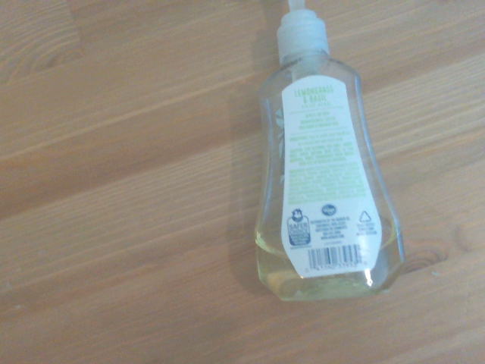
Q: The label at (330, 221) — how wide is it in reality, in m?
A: around 0.040 m
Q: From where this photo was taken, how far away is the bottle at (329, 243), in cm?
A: around 22.2 cm
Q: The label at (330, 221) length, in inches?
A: around 4.0 in
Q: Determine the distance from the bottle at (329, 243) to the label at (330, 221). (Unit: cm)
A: around 1.0 cm
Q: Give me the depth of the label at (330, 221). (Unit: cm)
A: around 22.3 cm
